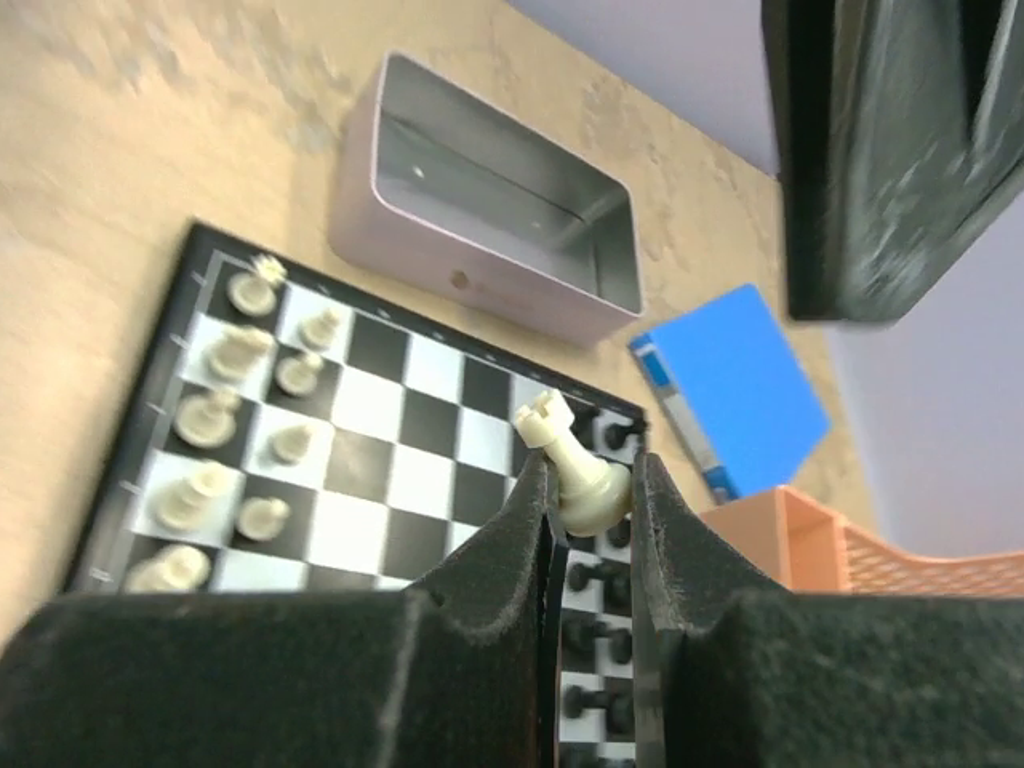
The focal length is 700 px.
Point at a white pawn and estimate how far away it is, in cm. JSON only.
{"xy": [204, 424], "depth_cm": 26.9}
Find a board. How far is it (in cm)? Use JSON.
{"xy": [396, 487], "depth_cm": 32.2}
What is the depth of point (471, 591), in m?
0.08
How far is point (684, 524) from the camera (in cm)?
10.1
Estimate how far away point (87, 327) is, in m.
0.27
